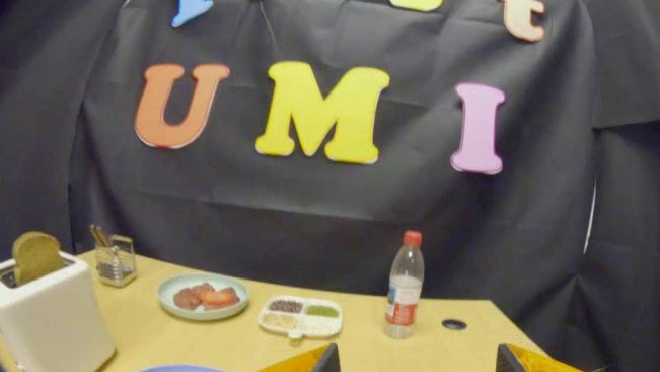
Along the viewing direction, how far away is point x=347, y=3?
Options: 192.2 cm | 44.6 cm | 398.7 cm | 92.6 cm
92.6 cm
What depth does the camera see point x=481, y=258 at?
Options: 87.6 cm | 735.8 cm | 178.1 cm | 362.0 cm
87.6 cm
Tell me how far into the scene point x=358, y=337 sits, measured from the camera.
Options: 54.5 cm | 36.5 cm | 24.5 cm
54.5 cm
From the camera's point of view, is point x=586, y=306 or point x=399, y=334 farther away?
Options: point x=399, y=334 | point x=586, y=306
point x=586, y=306
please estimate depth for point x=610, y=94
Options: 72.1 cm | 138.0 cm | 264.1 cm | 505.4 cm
72.1 cm
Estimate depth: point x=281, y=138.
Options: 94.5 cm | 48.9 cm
94.5 cm
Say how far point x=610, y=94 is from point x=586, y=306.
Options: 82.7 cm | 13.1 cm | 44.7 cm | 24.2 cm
82.7 cm
